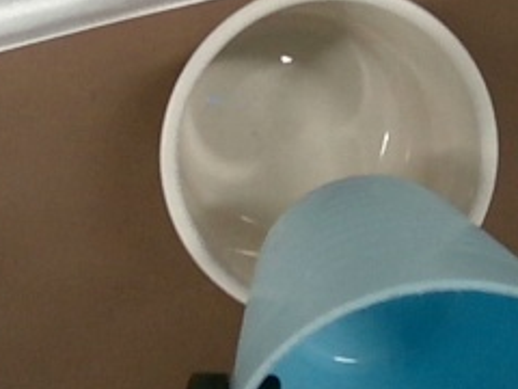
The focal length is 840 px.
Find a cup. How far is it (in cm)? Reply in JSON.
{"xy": [324, 83], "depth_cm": 30.7}
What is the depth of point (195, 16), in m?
0.300
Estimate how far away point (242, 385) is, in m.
0.136
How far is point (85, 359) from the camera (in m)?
0.307
